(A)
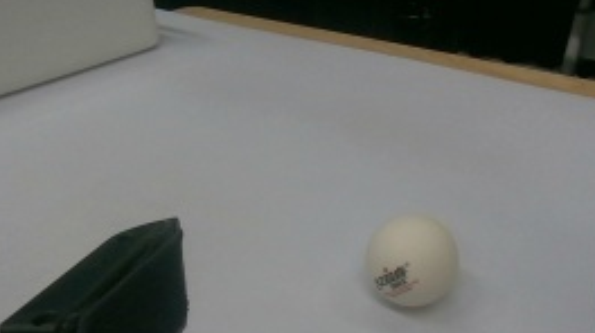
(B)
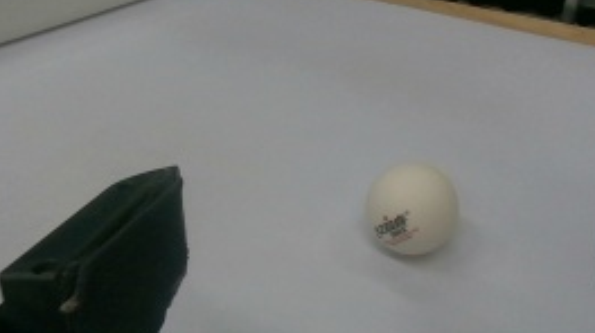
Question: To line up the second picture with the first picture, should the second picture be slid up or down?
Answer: Down

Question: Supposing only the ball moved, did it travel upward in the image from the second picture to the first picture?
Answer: No

